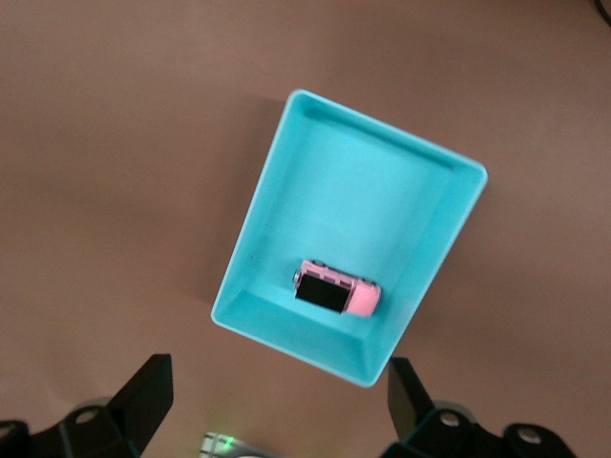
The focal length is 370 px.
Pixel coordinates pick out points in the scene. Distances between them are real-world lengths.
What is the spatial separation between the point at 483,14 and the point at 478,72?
6.5 cm

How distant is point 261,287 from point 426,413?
1.525 ft

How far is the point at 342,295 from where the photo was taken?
1.654 ft

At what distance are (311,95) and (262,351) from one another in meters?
0.399

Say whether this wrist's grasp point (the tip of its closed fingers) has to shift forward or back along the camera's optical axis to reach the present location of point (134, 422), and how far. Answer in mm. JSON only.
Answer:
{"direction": "back", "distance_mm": 47}

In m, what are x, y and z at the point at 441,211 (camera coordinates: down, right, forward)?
(-0.025, 0.175, 0.483)

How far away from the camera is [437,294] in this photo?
1.745 ft

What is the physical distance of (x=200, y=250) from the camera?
56.1 centimetres

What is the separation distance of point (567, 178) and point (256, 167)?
413 millimetres

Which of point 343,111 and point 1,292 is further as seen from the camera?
point 1,292

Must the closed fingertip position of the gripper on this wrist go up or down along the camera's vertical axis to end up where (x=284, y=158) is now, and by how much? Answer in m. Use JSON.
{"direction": "up", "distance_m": 0.152}

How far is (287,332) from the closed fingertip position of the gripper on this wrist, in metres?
0.356

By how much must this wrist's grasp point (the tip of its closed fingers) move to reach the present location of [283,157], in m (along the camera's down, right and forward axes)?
(-0.152, -0.021, 0.305)

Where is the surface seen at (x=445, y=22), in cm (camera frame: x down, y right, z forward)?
(-25.6, 16.9, 44.9)

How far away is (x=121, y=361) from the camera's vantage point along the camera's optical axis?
24.77 inches

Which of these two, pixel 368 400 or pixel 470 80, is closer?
pixel 470 80

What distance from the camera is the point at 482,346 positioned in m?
0.544

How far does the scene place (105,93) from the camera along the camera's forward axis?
0.519 metres

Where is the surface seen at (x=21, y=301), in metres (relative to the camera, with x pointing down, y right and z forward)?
(0.121, -0.485, 0.620)

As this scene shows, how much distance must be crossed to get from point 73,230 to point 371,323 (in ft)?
1.596

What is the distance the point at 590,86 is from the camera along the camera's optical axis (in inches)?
17.66

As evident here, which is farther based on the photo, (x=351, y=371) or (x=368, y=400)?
(x=368, y=400)

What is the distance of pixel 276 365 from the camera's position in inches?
23.40

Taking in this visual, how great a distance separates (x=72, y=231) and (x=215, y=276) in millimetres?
239

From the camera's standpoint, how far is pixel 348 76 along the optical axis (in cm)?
47.7
